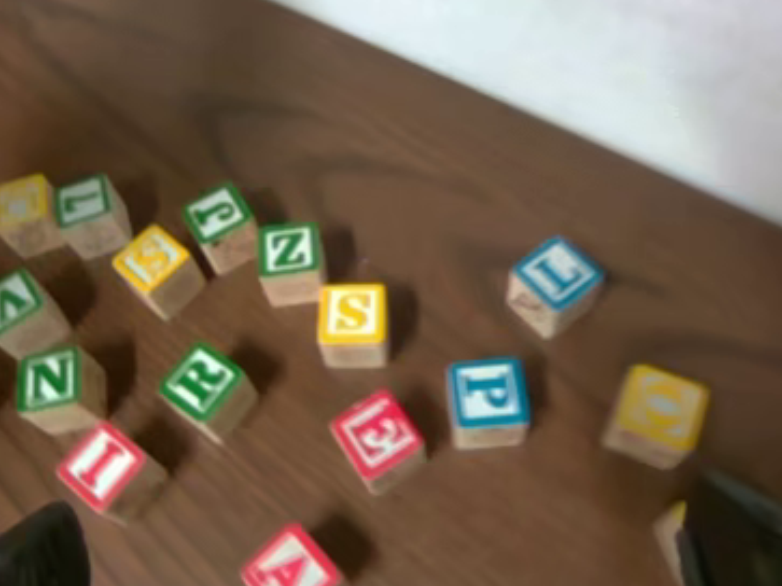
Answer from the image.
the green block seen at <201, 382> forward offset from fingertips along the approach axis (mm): 197
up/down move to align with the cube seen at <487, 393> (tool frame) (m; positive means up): -0.090
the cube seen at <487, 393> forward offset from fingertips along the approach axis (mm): 182
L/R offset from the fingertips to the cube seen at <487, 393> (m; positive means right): +0.051
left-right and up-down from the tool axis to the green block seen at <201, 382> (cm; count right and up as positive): -7.4, -9.4
